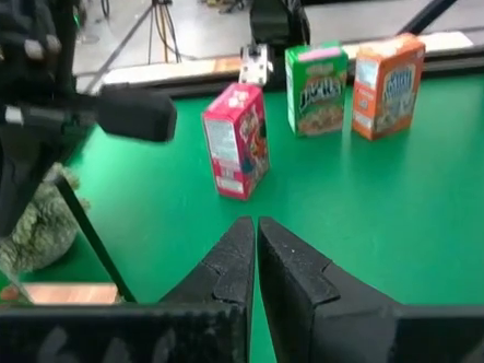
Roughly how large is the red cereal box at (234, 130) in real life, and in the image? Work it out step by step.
Real size ≈ 13.7 cm
Edges: (231, 84), (240, 198)
Size in pixels = √((240 - 231)² + (198 - 84)²) = 114 px
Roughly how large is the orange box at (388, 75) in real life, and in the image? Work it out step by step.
Real size ≈ 12.6 cm
Edges: (383, 136), (391, 40)
Size in pixels = √((391 - 383)² + (136 - 40)²) = 96 px
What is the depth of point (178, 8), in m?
3.951
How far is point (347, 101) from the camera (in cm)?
56.7
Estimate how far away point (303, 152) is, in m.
0.497
